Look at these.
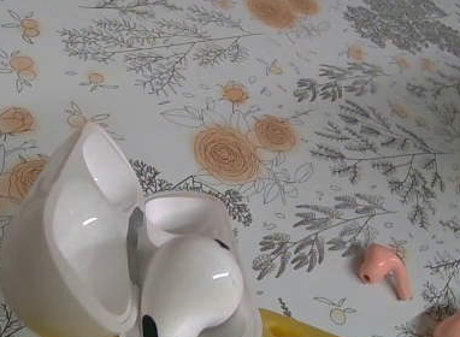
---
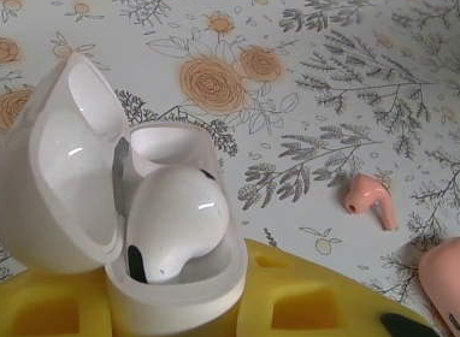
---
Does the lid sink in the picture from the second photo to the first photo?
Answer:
yes
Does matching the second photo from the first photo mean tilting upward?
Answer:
no
